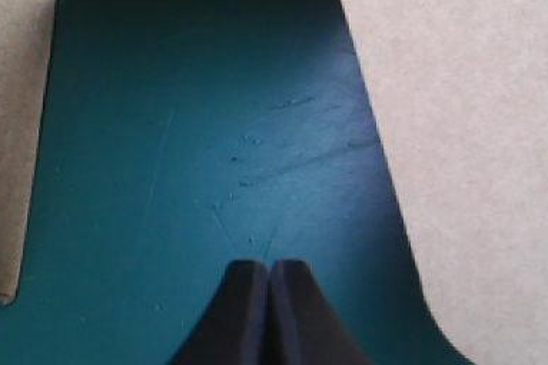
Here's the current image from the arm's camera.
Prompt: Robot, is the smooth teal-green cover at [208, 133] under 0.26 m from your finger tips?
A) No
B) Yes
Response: B

